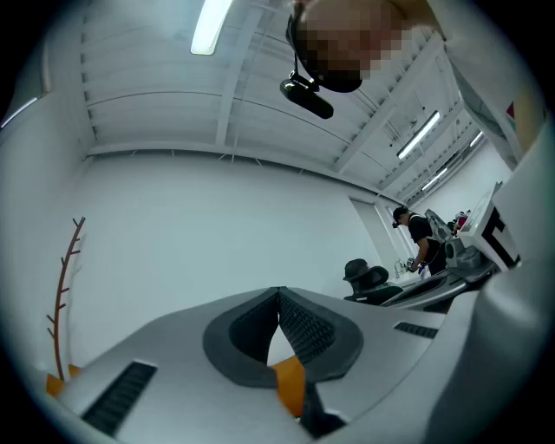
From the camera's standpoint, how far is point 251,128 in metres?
1.265

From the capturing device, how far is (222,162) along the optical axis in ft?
4.207

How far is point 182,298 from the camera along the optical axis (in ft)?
2.140

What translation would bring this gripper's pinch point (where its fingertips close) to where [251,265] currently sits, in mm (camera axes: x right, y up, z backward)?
(-194, -266, -813)

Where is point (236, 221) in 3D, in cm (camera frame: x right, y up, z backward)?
(-33.5, 0.7, -104.0)

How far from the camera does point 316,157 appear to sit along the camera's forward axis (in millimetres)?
1767

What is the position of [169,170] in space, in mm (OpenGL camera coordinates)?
(-1044, 505, -1008)

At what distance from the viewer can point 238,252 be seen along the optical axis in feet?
3.057

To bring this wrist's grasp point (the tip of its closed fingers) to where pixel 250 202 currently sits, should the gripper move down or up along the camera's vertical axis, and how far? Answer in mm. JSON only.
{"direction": "up", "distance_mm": 236}

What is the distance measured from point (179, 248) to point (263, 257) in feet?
2.010

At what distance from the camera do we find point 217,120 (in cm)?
111.5

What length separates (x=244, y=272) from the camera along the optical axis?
882 mm

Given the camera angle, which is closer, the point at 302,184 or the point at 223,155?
the point at 223,155

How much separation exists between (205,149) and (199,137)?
17.0 centimetres

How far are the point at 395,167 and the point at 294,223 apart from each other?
9.070 feet

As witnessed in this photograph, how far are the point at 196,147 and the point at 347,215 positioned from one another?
201.5 centimetres

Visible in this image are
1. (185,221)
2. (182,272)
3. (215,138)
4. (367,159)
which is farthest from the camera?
(367,159)

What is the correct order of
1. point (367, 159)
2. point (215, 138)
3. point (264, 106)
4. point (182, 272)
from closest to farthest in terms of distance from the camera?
point (182, 272), point (264, 106), point (215, 138), point (367, 159)

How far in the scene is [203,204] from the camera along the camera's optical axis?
1.000 m

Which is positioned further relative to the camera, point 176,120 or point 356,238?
point 356,238

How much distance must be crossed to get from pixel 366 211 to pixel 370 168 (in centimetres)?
84.4

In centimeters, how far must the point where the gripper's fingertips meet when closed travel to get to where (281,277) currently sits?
92.5

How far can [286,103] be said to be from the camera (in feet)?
3.547

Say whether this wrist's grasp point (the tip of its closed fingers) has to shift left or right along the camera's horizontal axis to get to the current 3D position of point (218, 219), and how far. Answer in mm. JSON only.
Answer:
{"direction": "left", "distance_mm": 473}

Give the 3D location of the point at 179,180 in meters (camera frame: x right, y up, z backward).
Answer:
(-0.891, 0.382, -1.007)

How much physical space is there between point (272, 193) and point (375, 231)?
1.872 metres

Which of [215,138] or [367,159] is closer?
[215,138]
